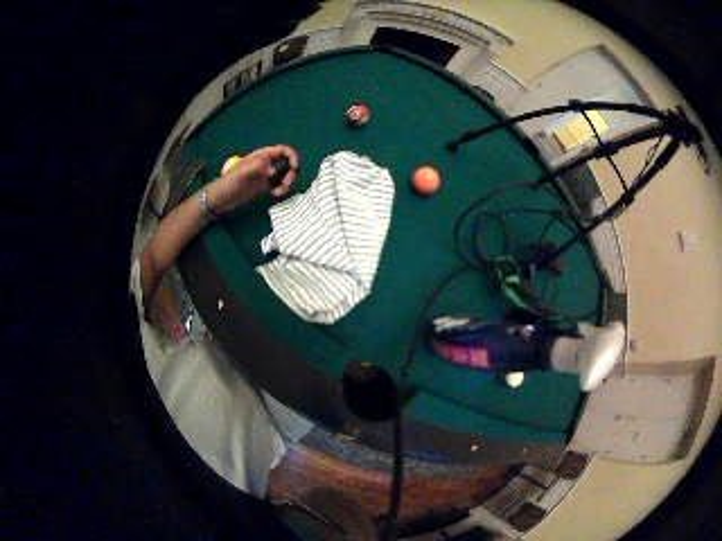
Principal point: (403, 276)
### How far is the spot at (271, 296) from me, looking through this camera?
228 mm.

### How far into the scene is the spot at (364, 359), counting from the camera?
287 mm.

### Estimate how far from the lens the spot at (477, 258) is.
392 mm.

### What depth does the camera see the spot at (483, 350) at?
188 mm.

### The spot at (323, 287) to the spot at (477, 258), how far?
339 mm.

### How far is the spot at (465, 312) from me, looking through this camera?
360 mm.

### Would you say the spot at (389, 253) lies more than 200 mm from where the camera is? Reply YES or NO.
YES.

